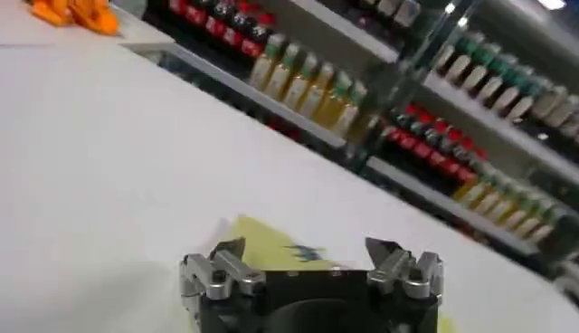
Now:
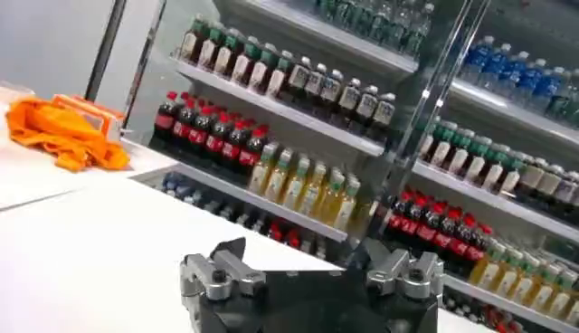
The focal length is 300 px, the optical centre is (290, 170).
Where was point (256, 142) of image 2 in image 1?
[261, 31]
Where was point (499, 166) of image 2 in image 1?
[515, 89]
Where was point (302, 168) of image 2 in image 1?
[308, 67]
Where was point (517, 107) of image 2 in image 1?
[557, 24]
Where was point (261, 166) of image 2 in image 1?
[264, 59]
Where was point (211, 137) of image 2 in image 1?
[211, 18]
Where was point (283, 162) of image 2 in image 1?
[289, 57]
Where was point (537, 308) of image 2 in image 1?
[507, 227]
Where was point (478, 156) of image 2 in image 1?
[496, 76]
